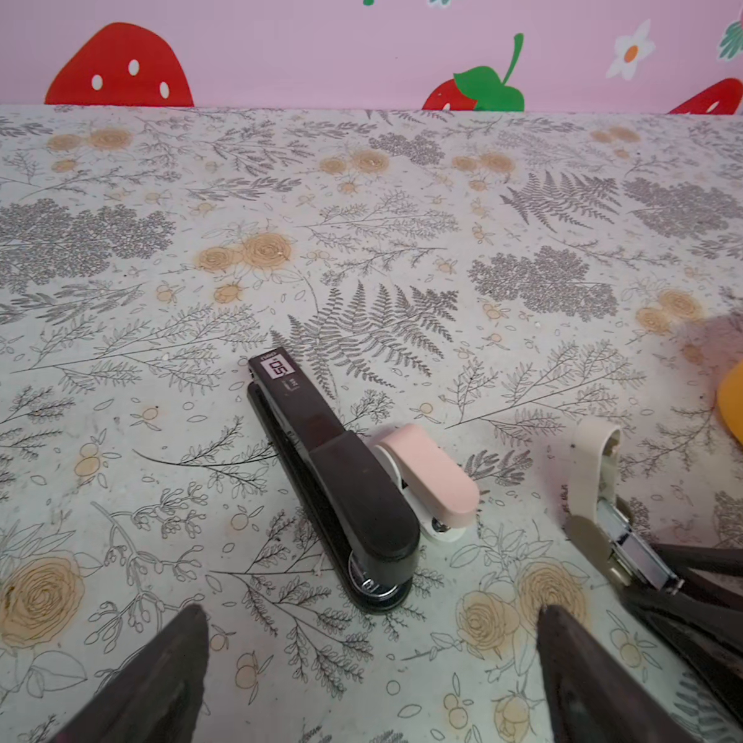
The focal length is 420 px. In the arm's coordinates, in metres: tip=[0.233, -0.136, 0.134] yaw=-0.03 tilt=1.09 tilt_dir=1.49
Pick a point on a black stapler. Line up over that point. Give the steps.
Black stapler: pixel (332, 475)
Going straight down, the gripper lands at: (345, 673)
Offset right in the picture ≈ -0.011 m
Offset up in the picture ≈ 0.068 m
Picture right, in the arm's axes = (cos(yaw), sin(yaw)) = (cos(-0.03), sin(-0.03)) = (1.000, -0.030)
Picture up, in the arm's axes = (-sin(yaw), cos(yaw)) = (0.030, 1.000)
Move = offset right * picture right + offset up * picture up = -0.011 * (1.000, -0.030) + 0.068 * (0.030, 1.000) = (-0.009, 0.068) m
Target = tip + move = (0.233, -0.136) + (-0.009, 0.068) = (0.224, -0.068) m
Distance to move = sqrt((-0.009)^2 + 0.068^2) = 0.069 m
Lined up before moving (within 0.02 m)? 0.069 >= 0.02, so no
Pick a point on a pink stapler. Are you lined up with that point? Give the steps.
Pink stapler: pixel (431, 472)
Going straight down, the gripper lands at: (345, 673)
Offset right in the picture ≈ 0.041 m
Offset up in the picture ≈ 0.080 m
Picture right, in the arm's axes = (cos(yaw), sin(yaw)) = (cos(-0.03), sin(-0.03)) = (1.000, -0.030)
Picture up, in the arm's axes = (-sin(yaw), cos(yaw)) = (0.030, 1.000)
Move = offset right * picture right + offset up * picture up = 0.041 * (1.000, -0.030) + 0.080 * (0.030, 1.000) = (0.043, 0.079) m
Target = tip + move = (0.233, -0.136) + (0.043, 0.079) = (0.276, -0.057) m
Distance to move = sqrt(0.043^2 + 0.079^2) = 0.090 m
Lined up (within 0.02 m)? 0.090 >= 0.02, so no
